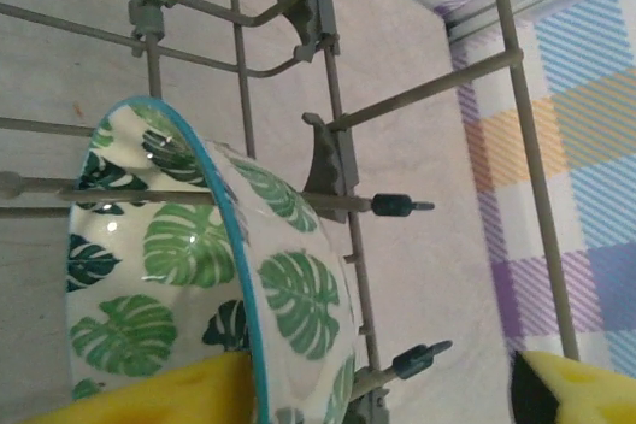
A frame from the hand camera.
[request] how far to strafe and how far to raise or lower to aim at the dish rack @ column 304, row 0
[A] right by 31 millimeters and down by 59 millimeters
[B] left by 31 millimeters and up by 59 millimeters
[C] left by 31 millimeters and down by 59 millimeters
[D] right by 31 millimeters and up by 59 millimeters
[reply] B
[request] Estimate how much forward motion is left before the fingertips draw even with the leaf-print bowl @ column 176, row 283.
[A] 148 millimeters
[B] 72 millimeters
[reply] B
[request] need to line the fingers up with the leaf-print bowl @ column 176, row 283, which way, left or right?
[A] right
[B] left
[reply] B
[request] If I'm looking through this camera, how far away is the dish rack @ column 304, row 0?
[A] 197 millimeters
[B] 399 millimeters
[reply] A
